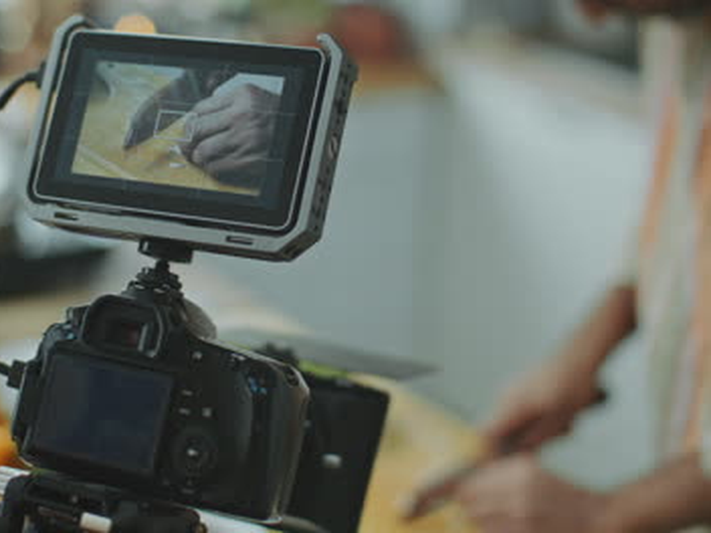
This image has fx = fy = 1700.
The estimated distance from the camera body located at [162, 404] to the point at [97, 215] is 0.109 meters.
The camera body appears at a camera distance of 0.890 meters.
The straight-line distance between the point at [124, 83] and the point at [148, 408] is 0.175 meters.
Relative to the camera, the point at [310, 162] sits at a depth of 0.877 meters.
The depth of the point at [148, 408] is 0.891 meters.
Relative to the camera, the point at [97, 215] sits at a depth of 0.913 meters.
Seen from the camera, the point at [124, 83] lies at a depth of 0.914 meters.
